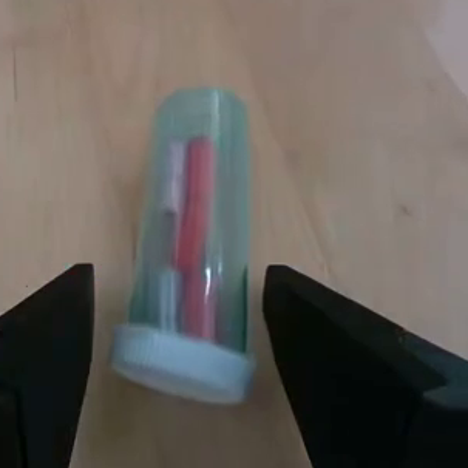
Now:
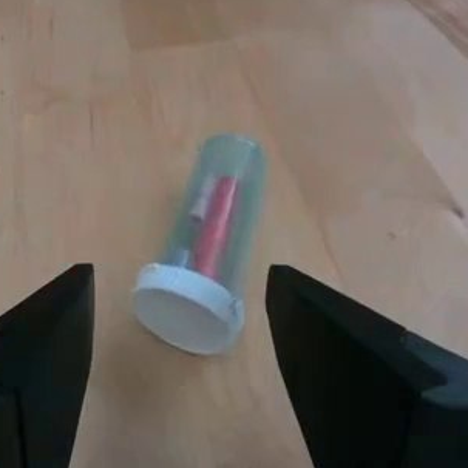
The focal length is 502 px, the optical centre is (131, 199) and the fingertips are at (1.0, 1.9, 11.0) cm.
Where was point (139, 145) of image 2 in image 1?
[78, 103]
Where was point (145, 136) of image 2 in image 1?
[85, 88]
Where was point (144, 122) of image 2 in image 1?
[82, 67]
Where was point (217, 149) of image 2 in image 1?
[182, 105]
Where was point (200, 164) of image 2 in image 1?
[160, 130]
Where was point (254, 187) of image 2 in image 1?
[237, 156]
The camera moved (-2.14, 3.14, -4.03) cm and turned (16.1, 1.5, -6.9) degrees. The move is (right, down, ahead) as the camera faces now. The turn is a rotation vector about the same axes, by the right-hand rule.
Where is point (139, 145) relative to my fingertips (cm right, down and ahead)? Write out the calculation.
Same point in image 1: (78, 103)
Lens distortion: small
Without the rotation = (78, 103) rotated by (-16.1, -1.5, 6.9) degrees = (69, 239)
Shift in y = 239 - 145 = 94 px
Pixels from centre = 239 - 199 = 40 px
Depth = (focal length * move down - pixels from centre * move ahead) / shift = (502 * 3.14 - 40 * (-4.03)) / 94 = (1576.28 - (-161.2)) / 94 = 1737.48 / 94 = 18.5 cm
Right of the camera = (x - centre x) * depth / focal length = (139 - 131) * 18.5 / 502 = 0.3 cm
Down from the camera = (y - centre y) * depth / focal length = (145 - 199) * 18.5 / 502 = -2.0 cm
Offset = (right, down, depth) - fingertips = (0.3, -2.0, 18.5) - (1.0, 1.9, 11.0) = (-0.7, -3.9, 7.5) cm
Between the fingers? no
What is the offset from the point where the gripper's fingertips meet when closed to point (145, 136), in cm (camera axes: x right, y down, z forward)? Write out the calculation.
Same point in image 1: (85, 88)
Lens distortion: small
Without the rotation = (85, 88) rotated by (-16.1, -1.5, 6.9) degrees = (78, 225)
Shift in y = 225 - 136 = 89 px
Pixels from centre = 225 - 199 = 26 px
Depth = (focal length * move down - pixels from centre * move ahead) / shift = (502 * 3.14 - 26 * (-4.03)) / 89 = (1576.28 - (-104.78)) / 89 = 1681.06 / 89 = 18.9 cm
Right of the camera = (x - centre x) * depth / focal length = (145 - 131) * 18.9 / 502 = 0.5 cm
Down from the camera = (y - centre y) * depth / focal length = (136 - 199) * 18.9 / 502 = -2.4 cm
Offset = (right, down, depth) - fingertips = (0.5, -2.4, 18.9) - (1.0, 1.9, 11.0) = (-0.5, -4.3, 7.9) cm
Between the fingers? no
